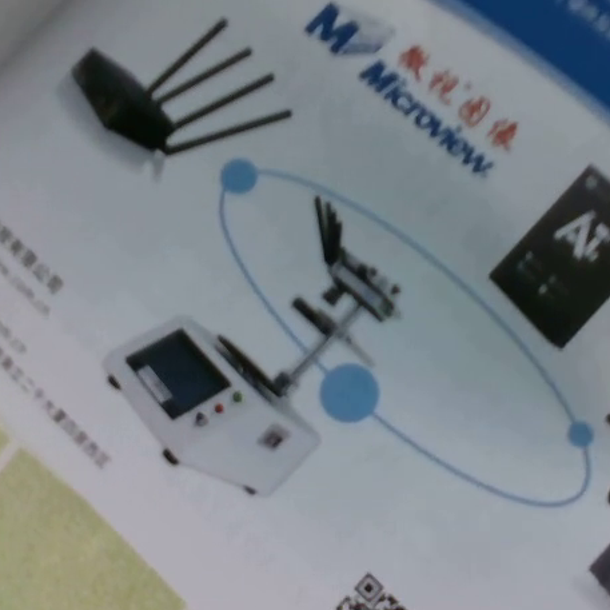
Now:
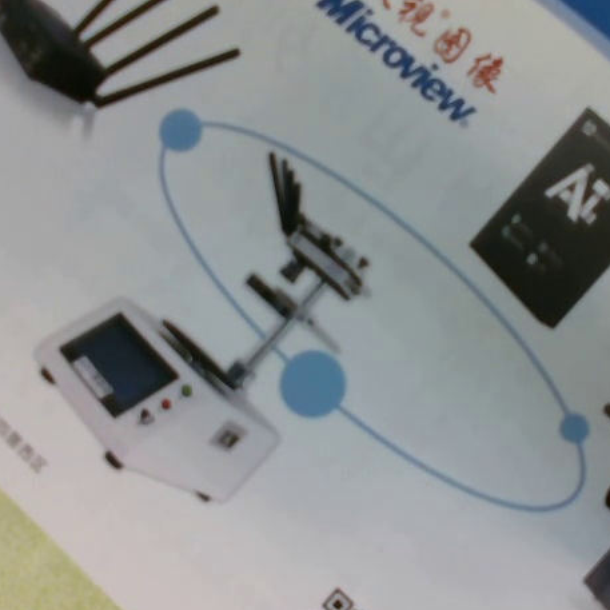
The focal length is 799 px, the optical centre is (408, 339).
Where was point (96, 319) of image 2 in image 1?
[160, 334]
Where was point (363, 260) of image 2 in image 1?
[395, 288]
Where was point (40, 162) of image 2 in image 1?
[116, 199]
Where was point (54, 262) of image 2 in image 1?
[124, 284]
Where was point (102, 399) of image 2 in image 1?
[162, 404]
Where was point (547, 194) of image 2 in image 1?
[556, 235]
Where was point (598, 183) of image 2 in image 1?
[600, 227]
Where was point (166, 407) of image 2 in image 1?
[218, 411]
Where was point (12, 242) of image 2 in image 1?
[87, 267]
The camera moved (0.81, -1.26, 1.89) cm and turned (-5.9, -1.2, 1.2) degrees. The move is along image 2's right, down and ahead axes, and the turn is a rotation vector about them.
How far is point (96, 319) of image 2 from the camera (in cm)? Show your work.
Same point in image 1: (160, 334)
Lens distortion: small
Corrected for the turn = (160, 334) rotated by (5.9, 1.2, -1.2) degrees = (176, 257)
Parallax in x = 176 − 96 = 80 px
Pixels from centre = 176 − 408 = -232 px
Depth = (focal length × move right − pixels from centre × move ahead) / parallax = (799 × 0.81 − (-232) × 1.89) / 80 = (647.19 − (-438.48)) / 80 = 1085.67 / 80 = 13.6 cm
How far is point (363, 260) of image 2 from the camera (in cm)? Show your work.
Same point in image 1: (395, 288)
Lens distortion: small
Corrected for the turn = (395, 288) rotated by (5.9, 1.2, -1.2) degrees = (410, 205)
Parallax in y = 205 − 260 = -55 px
Pixels from centre = 205 − 339 = -134 px
Depth = (focal length × move down − pixels from centre × move ahead) / parallax = (799 × (-1.26) − (-134) × 1.89) / (-55) = (-1006.74 − (-253.26)) / (-55) = -753.48 / (-55) = 13.7 cm
